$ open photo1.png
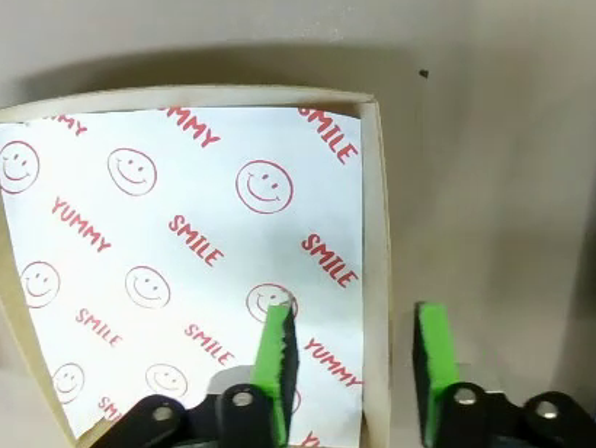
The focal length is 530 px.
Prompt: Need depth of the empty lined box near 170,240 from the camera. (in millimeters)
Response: ~176 millimetres

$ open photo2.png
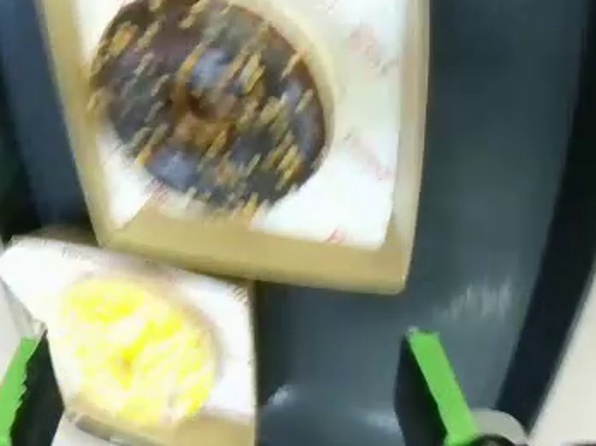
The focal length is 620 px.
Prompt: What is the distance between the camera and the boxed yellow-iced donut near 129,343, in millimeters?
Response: ~307 millimetres

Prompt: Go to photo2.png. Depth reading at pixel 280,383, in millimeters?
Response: ~347 millimetres

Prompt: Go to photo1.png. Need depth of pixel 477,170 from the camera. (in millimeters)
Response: ~146 millimetres

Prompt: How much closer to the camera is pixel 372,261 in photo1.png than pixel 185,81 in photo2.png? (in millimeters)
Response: 51 millimetres

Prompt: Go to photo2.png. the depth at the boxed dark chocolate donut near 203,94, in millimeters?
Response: ~209 millimetres

